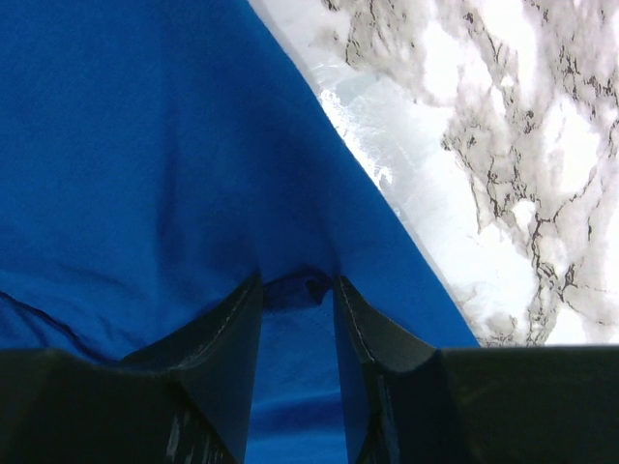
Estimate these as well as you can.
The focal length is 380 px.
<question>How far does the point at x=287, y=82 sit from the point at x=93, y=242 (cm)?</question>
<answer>8.3 centimeters.</answer>
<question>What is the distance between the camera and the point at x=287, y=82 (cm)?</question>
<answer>11.1 centimeters.</answer>
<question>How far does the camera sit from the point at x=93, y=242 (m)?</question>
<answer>0.126 meters.</answer>
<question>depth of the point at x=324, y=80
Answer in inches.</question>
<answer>4.6 inches.</answer>
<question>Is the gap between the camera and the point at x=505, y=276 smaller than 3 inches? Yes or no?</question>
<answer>No.</answer>
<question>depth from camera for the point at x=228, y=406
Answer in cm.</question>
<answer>8.7 centimeters.</answer>
